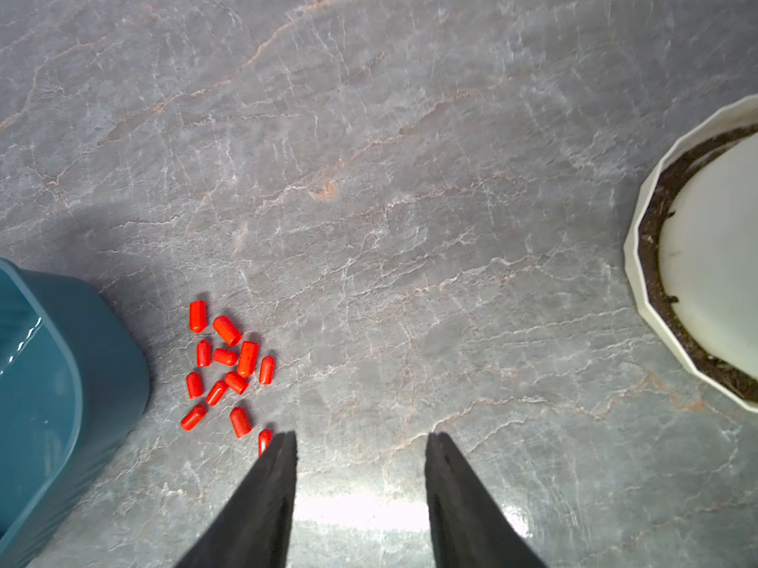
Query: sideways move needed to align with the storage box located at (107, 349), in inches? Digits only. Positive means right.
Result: -7.1
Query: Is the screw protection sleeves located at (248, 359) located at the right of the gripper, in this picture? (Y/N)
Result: N
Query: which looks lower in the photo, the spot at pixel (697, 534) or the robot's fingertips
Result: the spot at pixel (697, 534)
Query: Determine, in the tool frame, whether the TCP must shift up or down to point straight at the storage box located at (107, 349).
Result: down
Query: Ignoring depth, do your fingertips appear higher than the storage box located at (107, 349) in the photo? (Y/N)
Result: N
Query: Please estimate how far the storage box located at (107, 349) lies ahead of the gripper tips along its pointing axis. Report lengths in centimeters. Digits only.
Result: 12.1
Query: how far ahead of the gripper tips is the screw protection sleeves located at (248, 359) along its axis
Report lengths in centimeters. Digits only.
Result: 12.6
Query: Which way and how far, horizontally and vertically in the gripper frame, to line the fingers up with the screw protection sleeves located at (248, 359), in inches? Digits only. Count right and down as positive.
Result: -3.2, 2.9
